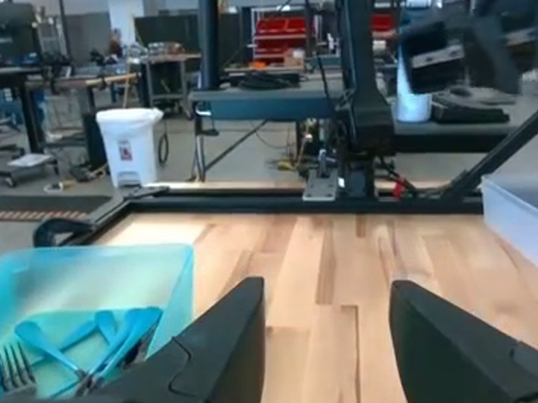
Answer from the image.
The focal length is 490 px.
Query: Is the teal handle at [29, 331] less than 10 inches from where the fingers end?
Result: No.
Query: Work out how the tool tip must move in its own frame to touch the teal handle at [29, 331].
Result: 9.7 inches to the left, then 7.8 inches down, then 11.3 inches forward.
